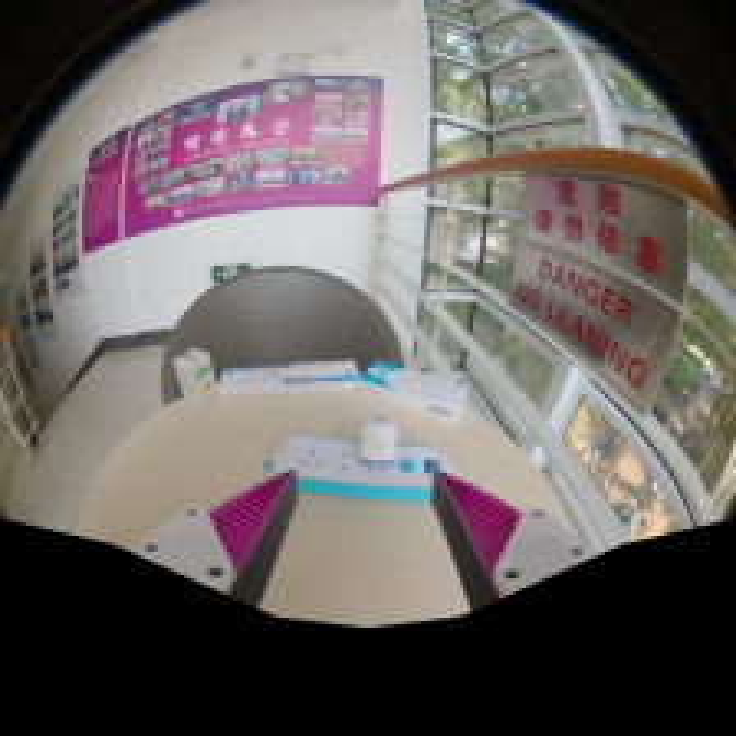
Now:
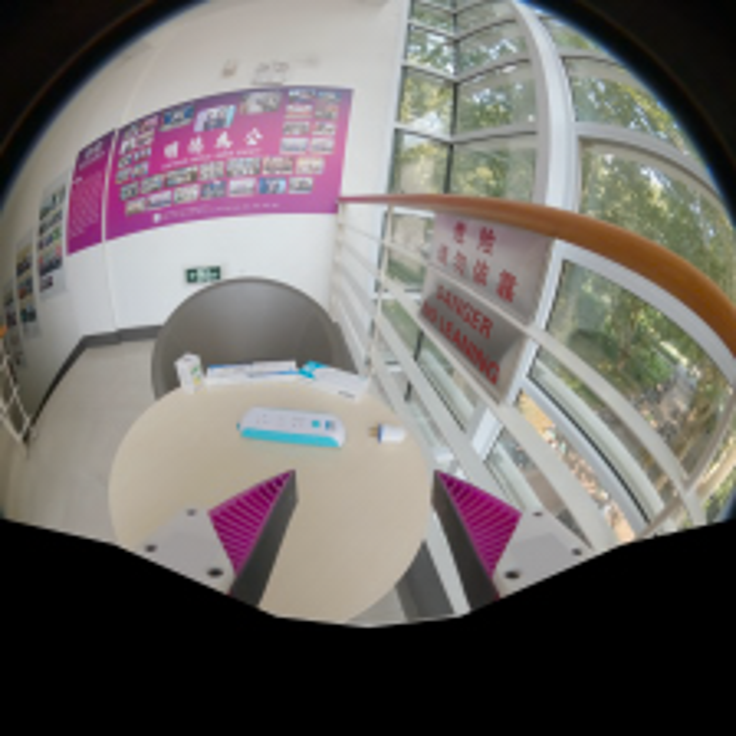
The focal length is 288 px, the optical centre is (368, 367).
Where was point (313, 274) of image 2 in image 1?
[354, 270]
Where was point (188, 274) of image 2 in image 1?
[215, 272]
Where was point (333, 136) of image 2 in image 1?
[367, 124]
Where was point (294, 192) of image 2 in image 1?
[328, 182]
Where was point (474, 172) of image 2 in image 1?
hidden
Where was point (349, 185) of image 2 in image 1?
[389, 175]
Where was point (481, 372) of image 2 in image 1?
[618, 373]
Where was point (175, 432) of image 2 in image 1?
[168, 468]
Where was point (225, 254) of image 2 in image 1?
[255, 250]
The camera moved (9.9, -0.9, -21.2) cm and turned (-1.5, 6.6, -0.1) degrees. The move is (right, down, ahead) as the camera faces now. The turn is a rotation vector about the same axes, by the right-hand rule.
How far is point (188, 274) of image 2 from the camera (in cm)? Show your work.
Same point in image 1: (215, 272)
Lens distortion: too large to triangulate
Depth by eye: about 199.1 cm
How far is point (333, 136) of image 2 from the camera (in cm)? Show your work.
Same point in image 1: (367, 124)
Lens distortion: too large to triangulate
Depth by eye: about 168.4 cm
